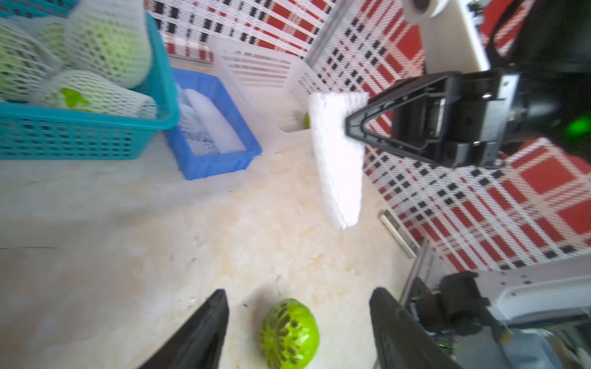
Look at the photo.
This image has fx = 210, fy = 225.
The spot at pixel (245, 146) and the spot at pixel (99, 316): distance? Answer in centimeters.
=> 29 centimeters
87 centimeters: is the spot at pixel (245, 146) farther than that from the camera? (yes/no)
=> no
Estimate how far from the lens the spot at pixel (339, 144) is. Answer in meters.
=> 0.17 meters
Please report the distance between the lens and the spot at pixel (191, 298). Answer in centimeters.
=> 26 centimeters
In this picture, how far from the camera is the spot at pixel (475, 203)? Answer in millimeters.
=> 611 millimeters
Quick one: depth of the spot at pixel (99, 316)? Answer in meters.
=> 0.21 meters
